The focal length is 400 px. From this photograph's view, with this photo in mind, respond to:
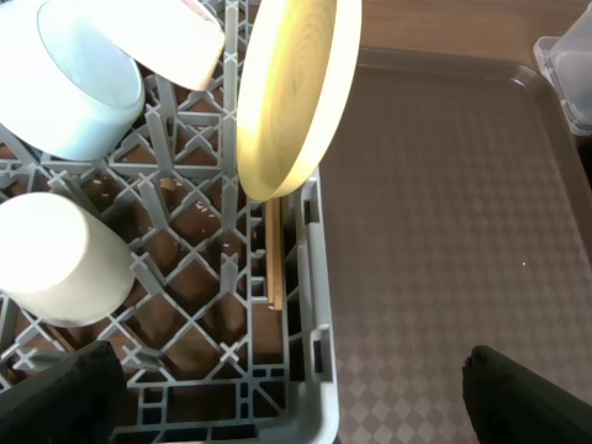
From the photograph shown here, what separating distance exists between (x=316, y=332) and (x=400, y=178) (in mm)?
211

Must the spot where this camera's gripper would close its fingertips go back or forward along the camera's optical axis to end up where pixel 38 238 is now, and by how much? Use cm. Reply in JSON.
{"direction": "forward", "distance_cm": 12.1}

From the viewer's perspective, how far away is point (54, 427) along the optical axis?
7.2cm

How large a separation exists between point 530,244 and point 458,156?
113mm

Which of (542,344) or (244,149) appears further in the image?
(542,344)

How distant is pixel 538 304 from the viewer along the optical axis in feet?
1.215

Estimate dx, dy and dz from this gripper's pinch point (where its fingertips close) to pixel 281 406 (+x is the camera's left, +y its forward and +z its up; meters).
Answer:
(0.009, 0.196, -0.101)

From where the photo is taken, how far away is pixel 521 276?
0.378m

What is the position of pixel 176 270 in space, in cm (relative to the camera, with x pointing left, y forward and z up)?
(9.3, 31.1, -3.8)

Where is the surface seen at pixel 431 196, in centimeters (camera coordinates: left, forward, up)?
(-13.2, 39.3, 2.5)

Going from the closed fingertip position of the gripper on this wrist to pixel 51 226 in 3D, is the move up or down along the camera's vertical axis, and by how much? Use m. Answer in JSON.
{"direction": "up", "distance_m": 0.032}

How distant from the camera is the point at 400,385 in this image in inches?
12.68

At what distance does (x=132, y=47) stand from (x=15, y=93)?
8.0 centimetres

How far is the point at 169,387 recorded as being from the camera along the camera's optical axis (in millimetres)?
285

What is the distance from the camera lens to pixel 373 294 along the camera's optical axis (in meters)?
0.346

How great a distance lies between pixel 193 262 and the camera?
32.5 cm

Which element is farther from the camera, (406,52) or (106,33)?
(406,52)

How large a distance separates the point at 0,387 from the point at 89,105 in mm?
201

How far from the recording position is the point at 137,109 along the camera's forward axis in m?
0.302

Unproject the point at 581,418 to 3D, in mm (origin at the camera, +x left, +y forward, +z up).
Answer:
(-44, 61, -30)

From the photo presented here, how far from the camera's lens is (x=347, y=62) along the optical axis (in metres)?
0.210

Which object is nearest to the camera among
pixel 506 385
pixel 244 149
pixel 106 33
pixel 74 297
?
pixel 506 385

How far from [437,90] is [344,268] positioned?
238mm

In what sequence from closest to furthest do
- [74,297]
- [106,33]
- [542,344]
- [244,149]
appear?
[74,297]
[106,33]
[244,149]
[542,344]

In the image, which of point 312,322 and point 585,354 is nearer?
point 312,322

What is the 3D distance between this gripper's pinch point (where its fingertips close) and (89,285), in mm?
190

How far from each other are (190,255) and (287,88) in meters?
0.152
